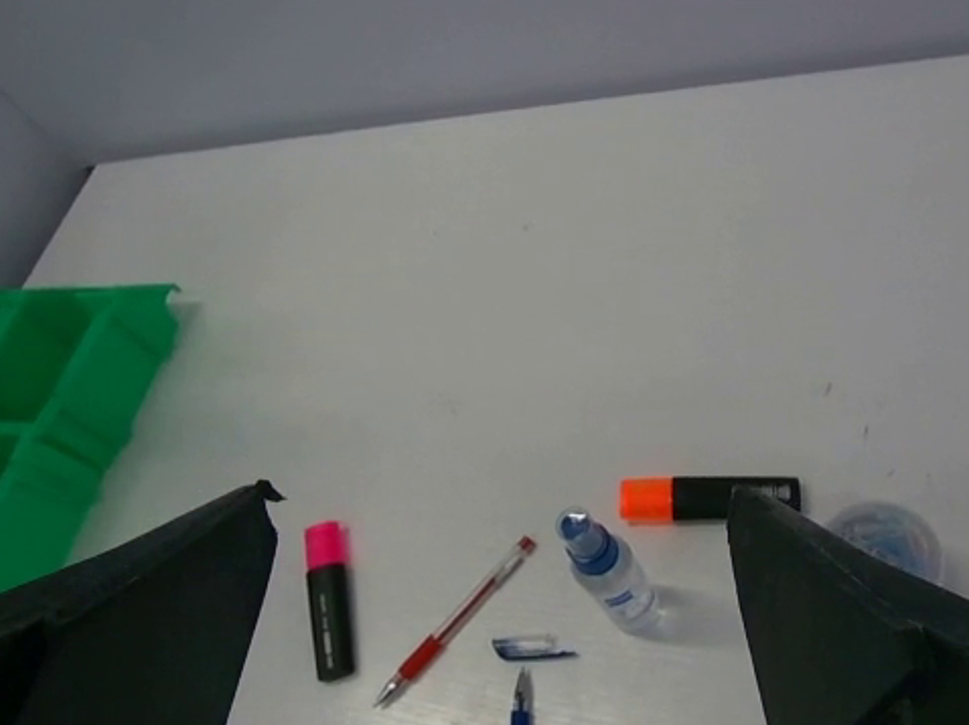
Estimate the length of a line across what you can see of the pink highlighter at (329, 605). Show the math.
True size: about 10.4 cm
Edge pixels: (322, 523), (336, 678)
Apparent size = sqrt((336 - 322)^2 + (678 - 523)^2) = 156 px
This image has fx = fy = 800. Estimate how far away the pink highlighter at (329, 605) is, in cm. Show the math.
Depth = focal length * true size / apparent size = 800 * 10.4 / 156 = 53.3 cm
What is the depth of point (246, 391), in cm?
65.4
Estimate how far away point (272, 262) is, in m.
0.73
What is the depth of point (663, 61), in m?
0.67
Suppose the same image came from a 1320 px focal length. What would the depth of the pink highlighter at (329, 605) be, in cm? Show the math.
Depth = focal length * true size / apparent size = 1320 * 10.4 / 156 = 88.0 cm
